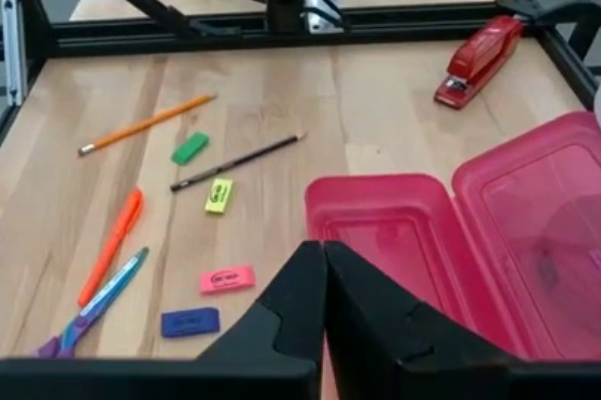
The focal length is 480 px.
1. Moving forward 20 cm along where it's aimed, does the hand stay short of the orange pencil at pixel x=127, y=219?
yes
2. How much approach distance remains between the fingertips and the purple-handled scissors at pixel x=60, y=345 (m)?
Roughly 0.232 m.
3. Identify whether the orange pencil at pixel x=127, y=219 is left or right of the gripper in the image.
It's left for the orange pencil at pixel x=127, y=219.
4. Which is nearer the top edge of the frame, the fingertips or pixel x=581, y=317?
The fingertips are nearer the top of the frame than pixel x=581, y=317.
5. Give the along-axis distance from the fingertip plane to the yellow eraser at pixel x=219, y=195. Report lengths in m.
0.375 m ahead.
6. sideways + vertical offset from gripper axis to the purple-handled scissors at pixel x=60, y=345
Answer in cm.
Move 19.1 cm to the left and 21.8 cm down.
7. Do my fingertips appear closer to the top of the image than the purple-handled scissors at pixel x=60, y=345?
Yes.
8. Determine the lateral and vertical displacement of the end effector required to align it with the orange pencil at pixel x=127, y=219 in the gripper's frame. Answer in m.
To center the orange pencil at pixel x=127, y=219 on the tool axis, the gripper moves 0.161 m to the left and 0.157 m down.
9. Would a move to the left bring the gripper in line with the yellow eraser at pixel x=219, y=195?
yes
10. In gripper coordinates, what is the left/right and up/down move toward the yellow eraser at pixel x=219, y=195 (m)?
To center the yellow eraser at pixel x=219, y=195 on the tool axis, the gripper moves 0.069 m to the left and 0.141 m down.
